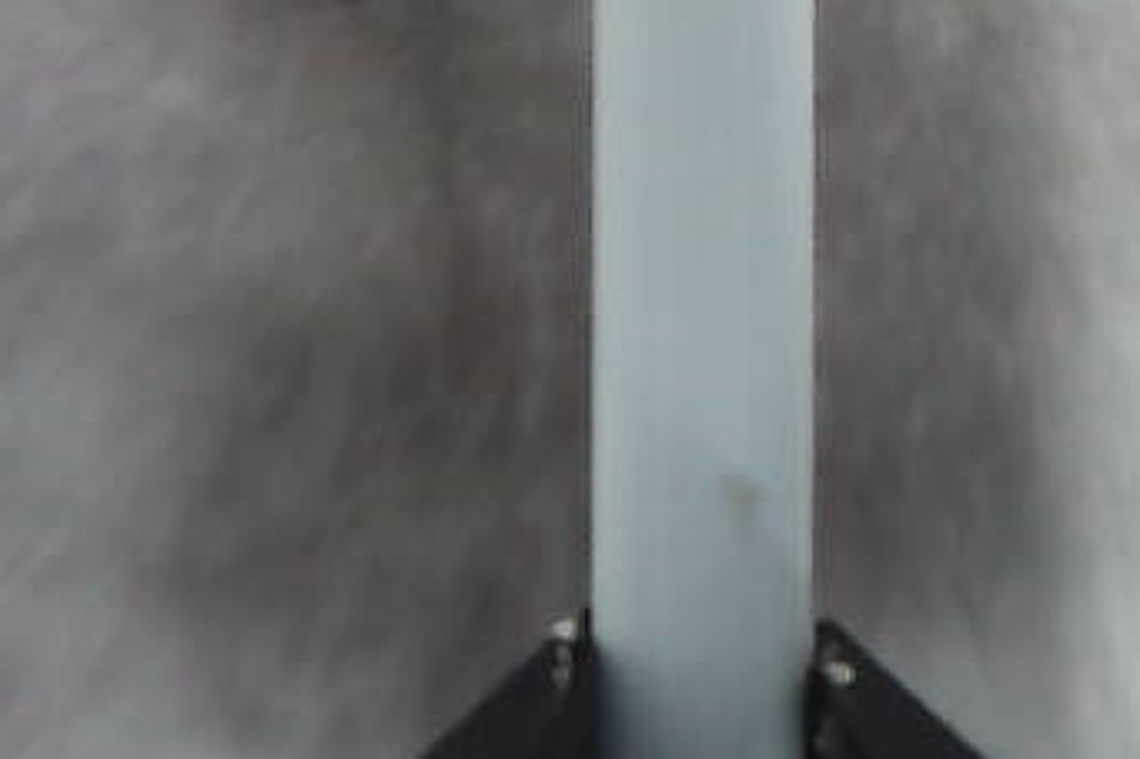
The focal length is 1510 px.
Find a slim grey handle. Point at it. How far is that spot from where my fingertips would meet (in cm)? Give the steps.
Where the fingertips would meet: at (699, 677), depth ≈ 13.3 cm
Slim grey handle: at (703, 232), depth ≈ 11.8 cm
Ahead = object depth - fingertip depth = 11.8 - 13.3 = -1.5 cm
Right of the fingertips ≈ 0.0 cm
Down from the fingertips ≈ -3.8 cm
Straight-line distance = √(ahead² + right² + down²) = √((-1.5)² + 0.0² + (-3.8)²) = 4.1 cm
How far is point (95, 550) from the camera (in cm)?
15.5
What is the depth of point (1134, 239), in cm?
17.4
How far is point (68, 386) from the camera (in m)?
0.157
